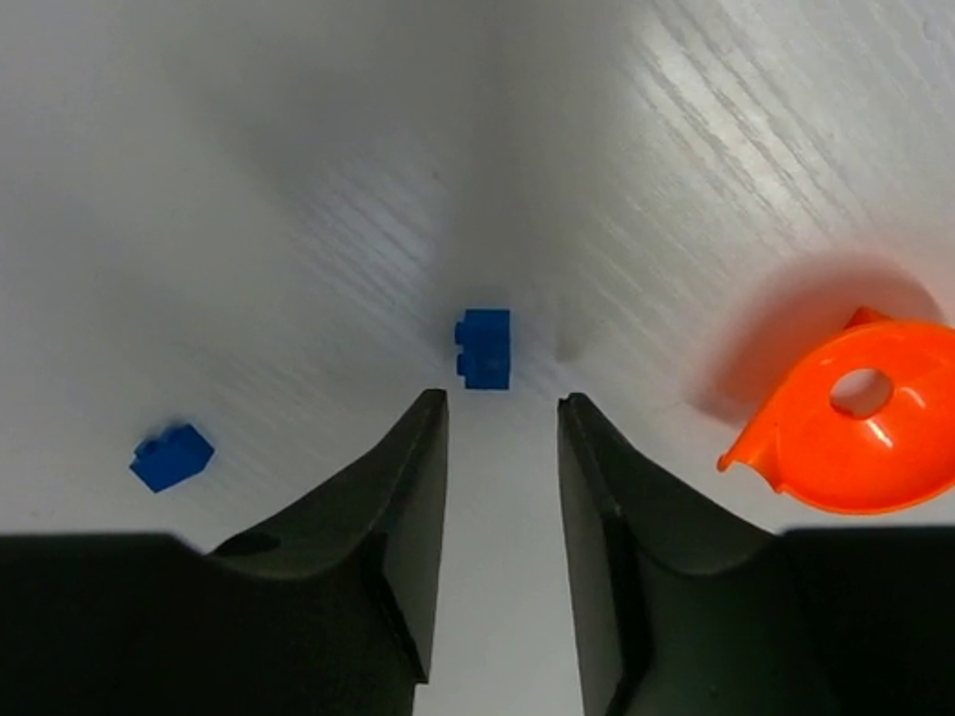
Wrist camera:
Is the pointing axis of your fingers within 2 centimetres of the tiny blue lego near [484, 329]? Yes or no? yes
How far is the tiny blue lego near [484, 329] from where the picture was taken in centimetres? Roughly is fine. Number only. 15
